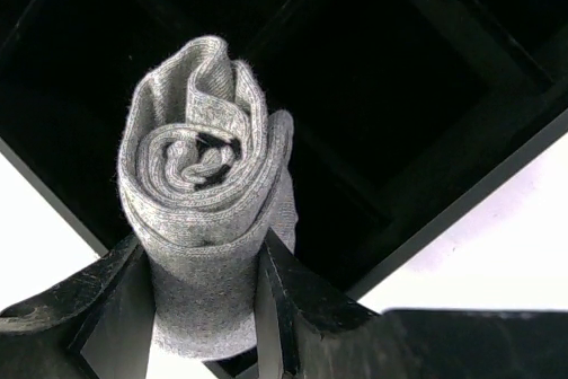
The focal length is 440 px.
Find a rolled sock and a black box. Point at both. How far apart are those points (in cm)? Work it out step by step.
Rolled sock: at (204, 202), depth ~ 10.6 cm
Black box: at (490, 143), depth ~ 14.3 cm
Gap in the image plane ~ 9.3 cm
Depth gap = 14.3 - 10.6 = 3.7 cm
Distance = sqrt(gap in the image plane**2 + depth gap**2) = sqrt(9.3**2 + 3.7**2) = 10.0 cm
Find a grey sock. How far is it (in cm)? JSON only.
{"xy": [202, 166], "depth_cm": 11.1}
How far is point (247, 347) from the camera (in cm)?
13.8
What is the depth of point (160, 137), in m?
0.116
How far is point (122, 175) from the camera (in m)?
0.110
